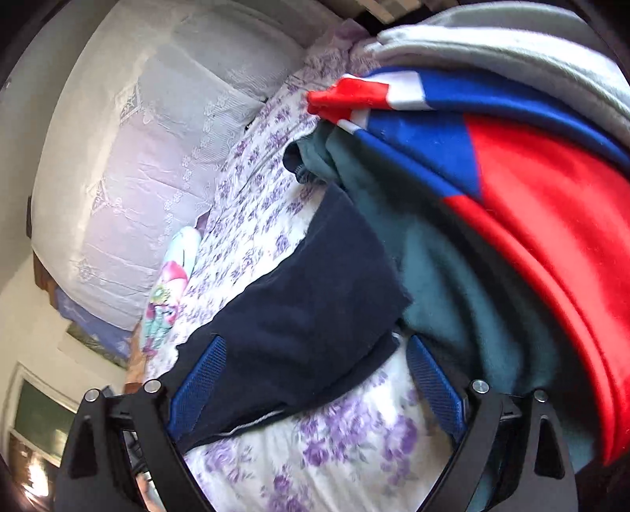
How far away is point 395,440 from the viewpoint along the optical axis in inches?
3.48

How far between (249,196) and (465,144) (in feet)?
2.15

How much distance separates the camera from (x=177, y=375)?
7.0cm

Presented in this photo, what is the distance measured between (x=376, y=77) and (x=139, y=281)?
133.9 cm

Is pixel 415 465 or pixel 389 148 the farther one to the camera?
pixel 389 148

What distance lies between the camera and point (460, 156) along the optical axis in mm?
96

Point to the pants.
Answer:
(308, 308)

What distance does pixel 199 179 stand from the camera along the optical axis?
84.9 cm

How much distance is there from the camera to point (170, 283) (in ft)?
2.30

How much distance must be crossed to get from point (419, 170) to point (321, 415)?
157mm

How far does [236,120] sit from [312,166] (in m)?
0.66

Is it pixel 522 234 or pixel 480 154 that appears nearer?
pixel 522 234

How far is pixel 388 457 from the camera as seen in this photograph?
85 millimetres

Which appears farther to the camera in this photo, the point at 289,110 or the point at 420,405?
the point at 289,110

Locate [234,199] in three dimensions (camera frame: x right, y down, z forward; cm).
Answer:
(-27.3, -19.4, 78.0)

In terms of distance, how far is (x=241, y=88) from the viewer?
646 millimetres

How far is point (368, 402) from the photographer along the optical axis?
0.11m

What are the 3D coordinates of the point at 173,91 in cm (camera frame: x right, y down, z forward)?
(-49.5, -58.8, 60.3)
